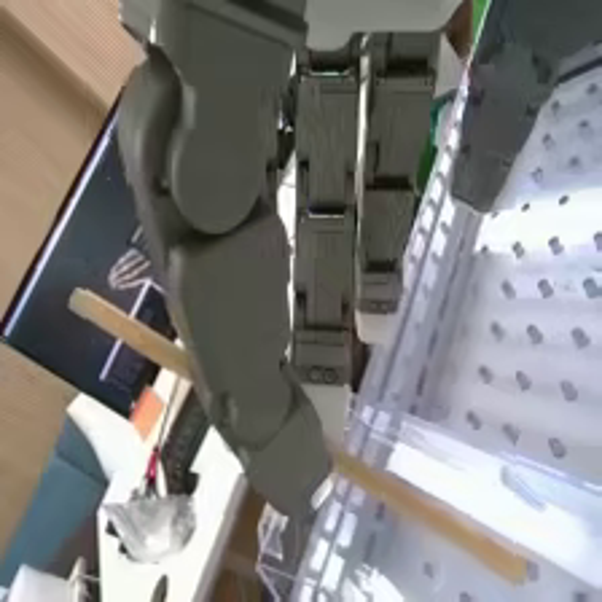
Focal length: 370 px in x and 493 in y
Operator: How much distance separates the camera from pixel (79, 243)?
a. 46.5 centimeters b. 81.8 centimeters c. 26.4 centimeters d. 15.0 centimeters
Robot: b
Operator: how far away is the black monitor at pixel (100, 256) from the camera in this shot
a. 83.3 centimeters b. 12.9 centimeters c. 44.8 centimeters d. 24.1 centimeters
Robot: a
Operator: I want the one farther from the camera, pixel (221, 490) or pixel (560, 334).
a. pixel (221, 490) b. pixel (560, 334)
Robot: a
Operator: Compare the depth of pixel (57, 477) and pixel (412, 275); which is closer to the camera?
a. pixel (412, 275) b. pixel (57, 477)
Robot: a
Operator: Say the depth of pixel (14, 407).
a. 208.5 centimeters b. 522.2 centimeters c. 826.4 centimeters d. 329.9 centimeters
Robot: a
